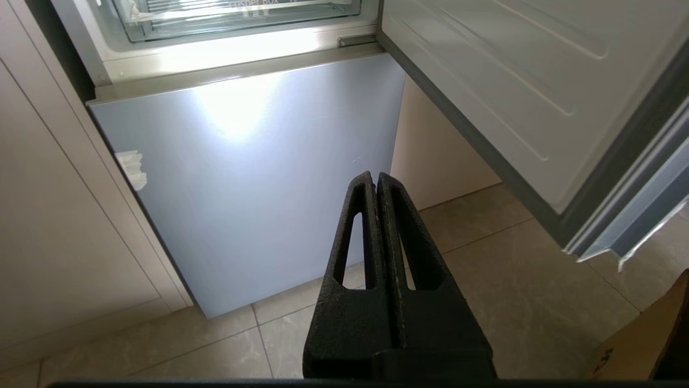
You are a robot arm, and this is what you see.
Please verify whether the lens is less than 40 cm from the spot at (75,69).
no
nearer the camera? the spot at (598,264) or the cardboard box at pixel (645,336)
the cardboard box at pixel (645,336)
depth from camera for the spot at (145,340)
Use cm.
105.1 cm
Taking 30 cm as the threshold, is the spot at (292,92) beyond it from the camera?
yes
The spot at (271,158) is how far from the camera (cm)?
77.9 cm
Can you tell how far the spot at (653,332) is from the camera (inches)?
31.0 in
